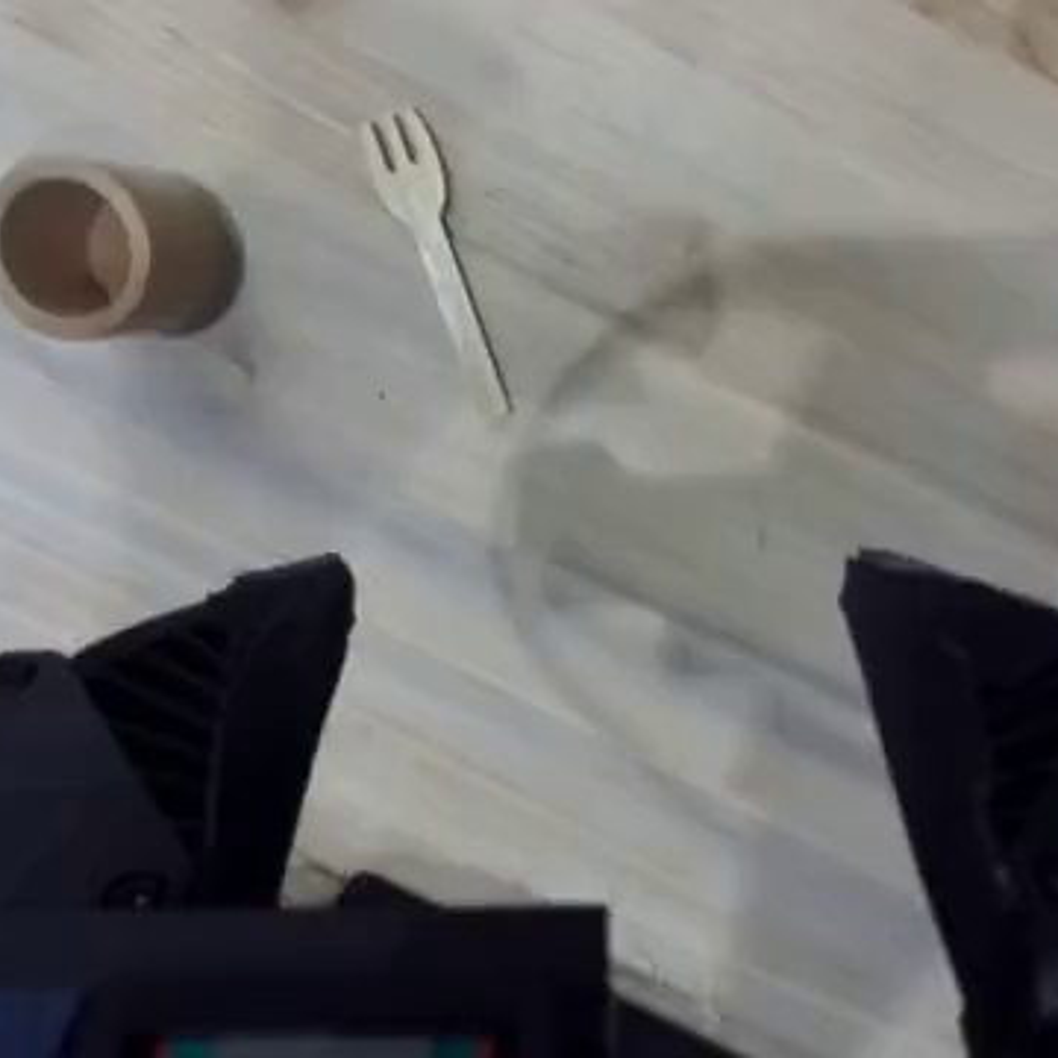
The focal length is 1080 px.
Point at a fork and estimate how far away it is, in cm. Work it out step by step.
Position in the image: (398, 142)
Opposite edges: (387, 115), (499, 415)
Apparent span = sqrt((499 - 387)^2 + (415 - 115)^2) = 320 px
Real span ≈ 11.2 cm
Distance = focal length * real span / apparent span = 1080 * 11.2 / 320 = 37.8 cm
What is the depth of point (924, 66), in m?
0.36
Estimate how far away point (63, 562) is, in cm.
42.6
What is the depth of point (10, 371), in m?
0.41
